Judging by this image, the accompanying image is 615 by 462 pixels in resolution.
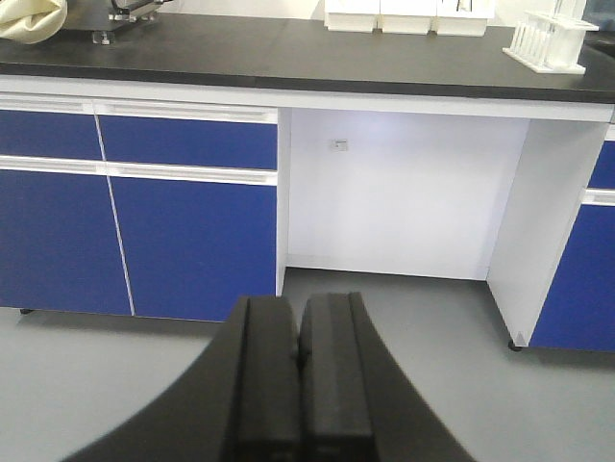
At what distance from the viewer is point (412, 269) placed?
5.104 feet

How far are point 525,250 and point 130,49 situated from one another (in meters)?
1.103

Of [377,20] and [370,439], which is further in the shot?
[377,20]

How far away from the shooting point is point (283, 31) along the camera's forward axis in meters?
1.352

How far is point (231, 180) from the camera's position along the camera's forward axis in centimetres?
107.1

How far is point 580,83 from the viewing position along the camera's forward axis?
0.957 metres

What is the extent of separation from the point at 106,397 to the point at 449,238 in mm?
1056

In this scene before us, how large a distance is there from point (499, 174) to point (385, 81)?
621 mm

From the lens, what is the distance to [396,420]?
73 mm

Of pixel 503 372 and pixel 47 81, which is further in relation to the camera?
pixel 503 372

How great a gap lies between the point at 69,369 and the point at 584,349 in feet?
4.277

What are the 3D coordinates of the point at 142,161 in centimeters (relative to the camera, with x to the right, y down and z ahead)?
(-34.7, -10.8, 106.4)

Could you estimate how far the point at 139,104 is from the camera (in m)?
1.001

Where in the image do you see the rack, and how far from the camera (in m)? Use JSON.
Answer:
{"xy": [549, 41], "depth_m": 1.019}

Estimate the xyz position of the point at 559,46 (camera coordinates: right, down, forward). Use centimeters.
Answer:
(54.8, -34.1, 100.3)

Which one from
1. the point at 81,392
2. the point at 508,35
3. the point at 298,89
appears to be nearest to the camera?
the point at 298,89

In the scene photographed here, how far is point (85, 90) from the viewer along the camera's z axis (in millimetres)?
989

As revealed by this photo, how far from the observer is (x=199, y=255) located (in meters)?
1.176
